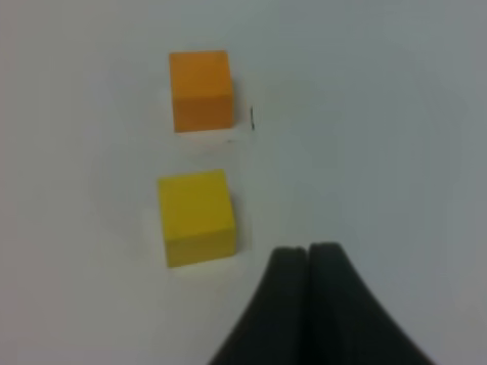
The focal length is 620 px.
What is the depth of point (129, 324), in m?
0.358
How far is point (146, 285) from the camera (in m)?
0.374
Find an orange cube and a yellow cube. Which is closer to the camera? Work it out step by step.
Orange cube: at (200, 89), depth ≈ 41.6 cm
Yellow cube: at (195, 217), depth ≈ 36.1 cm
Compare the depths: 36.1 < 41.6
Closer: yellow cube
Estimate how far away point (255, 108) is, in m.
0.468
